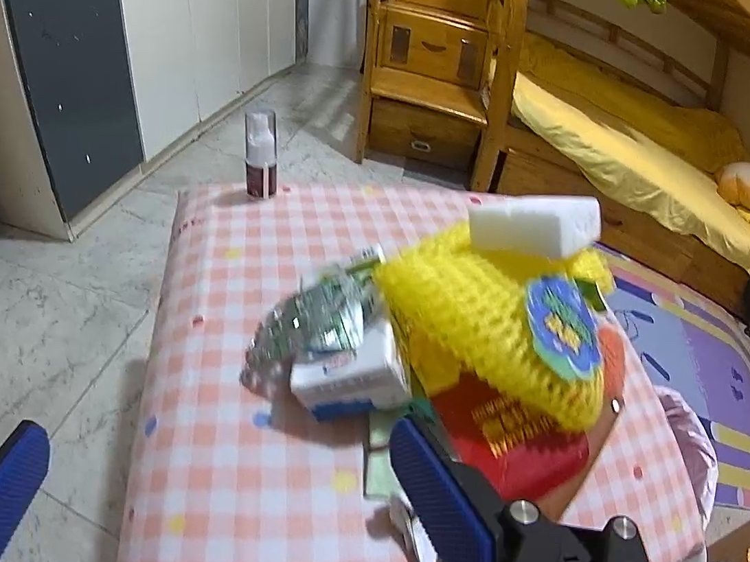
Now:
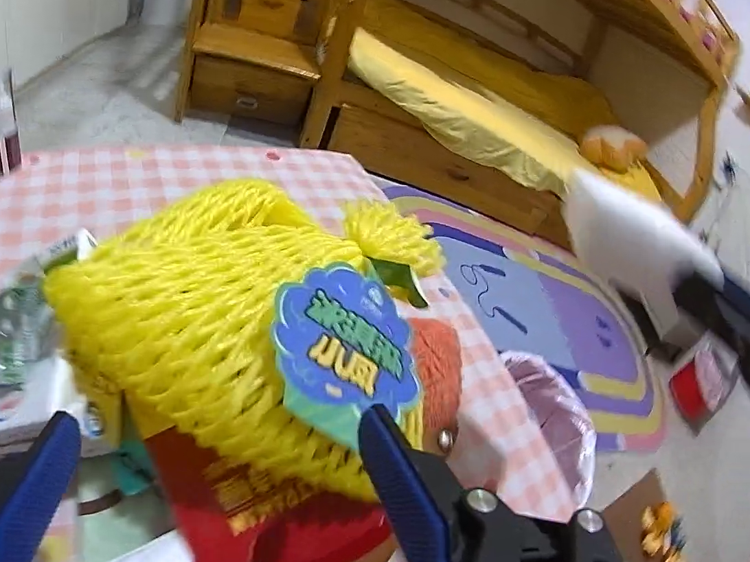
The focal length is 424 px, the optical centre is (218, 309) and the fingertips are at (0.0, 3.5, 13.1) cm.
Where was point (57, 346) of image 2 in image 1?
[381, 319]
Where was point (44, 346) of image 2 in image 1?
[367, 319]
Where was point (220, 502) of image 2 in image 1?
[483, 435]
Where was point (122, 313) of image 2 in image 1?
[438, 291]
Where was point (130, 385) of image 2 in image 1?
[442, 340]
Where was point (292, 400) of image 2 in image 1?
[538, 347]
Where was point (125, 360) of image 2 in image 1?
[443, 321]
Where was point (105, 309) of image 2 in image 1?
[426, 288]
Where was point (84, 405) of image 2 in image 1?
[400, 360]
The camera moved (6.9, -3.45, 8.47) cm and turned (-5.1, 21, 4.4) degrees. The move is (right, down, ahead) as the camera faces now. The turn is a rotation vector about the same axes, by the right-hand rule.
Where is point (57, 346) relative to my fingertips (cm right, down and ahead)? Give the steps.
Same point in image 1: (381, 319)
Lens distortion: too large to triangulate
Depth by eye ≈ 16.2 cm
Right of the camera ≈ -6.5 cm
Down from the camera ≈ 1.5 cm
From the fingertips = (right, down, depth) - fingertips = (-6.5, 1.5, 16.2) - (0.0, 3.5, 13.1) = (-6.5, -2.0, 3.1) cm
Is that point where the fingertips would close? no
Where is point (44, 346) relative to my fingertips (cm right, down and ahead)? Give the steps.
Same point in image 1: (367, 319)
Lens distortion: too large to triangulate
Depth by eye ≈ 16.4 cm
Right of the camera ≈ -7.2 cm
Down from the camera ≈ 1.5 cm
From the fingertips = (right, down, depth) - fingertips = (-7.2, 1.5, 16.4) - (0.0, 3.5, 13.1) = (-7.2, -2.0, 3.3) cm
Is that point where the fingertips would close? no
